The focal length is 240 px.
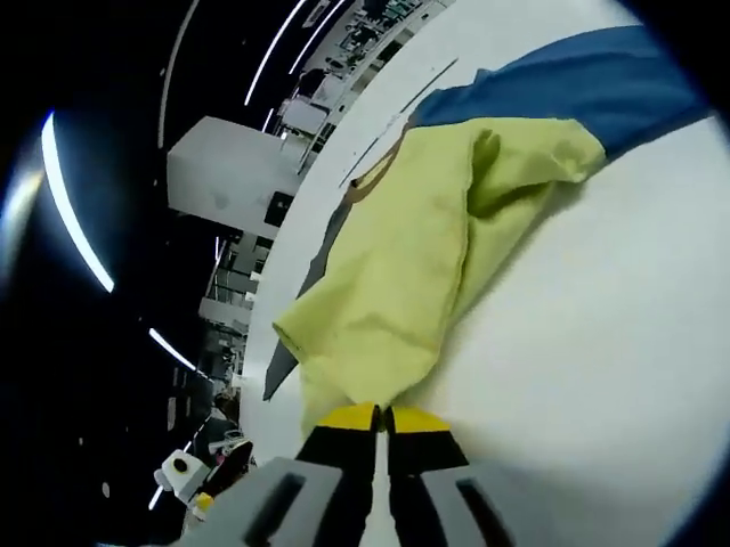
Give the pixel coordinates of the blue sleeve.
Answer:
(593, 80)

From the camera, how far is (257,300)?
1.459 m

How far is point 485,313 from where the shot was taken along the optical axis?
0.103m

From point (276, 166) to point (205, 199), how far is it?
109.6 cm

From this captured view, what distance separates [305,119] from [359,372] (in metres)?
2.455

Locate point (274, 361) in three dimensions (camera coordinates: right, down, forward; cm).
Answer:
(-22.5, 15.3, 47.5)

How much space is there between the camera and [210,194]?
92.87 inches

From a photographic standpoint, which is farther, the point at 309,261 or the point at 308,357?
the point at 309,261

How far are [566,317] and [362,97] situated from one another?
86.1 centimetres

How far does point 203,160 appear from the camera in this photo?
1.930 meters

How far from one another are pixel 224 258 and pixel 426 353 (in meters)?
5.969

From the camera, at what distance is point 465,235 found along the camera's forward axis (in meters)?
0.103

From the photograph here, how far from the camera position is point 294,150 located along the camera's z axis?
6.809ft

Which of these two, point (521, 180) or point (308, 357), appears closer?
point (521, 180)

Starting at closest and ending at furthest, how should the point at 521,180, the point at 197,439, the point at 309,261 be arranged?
the point at 521,180 < the point at 309,261 < the point at 197,439

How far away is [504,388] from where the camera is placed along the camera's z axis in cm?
8.4

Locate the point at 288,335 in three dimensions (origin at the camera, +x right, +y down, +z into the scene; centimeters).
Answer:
(-6.4, 3.1, 16.1)

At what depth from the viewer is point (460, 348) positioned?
0.110m
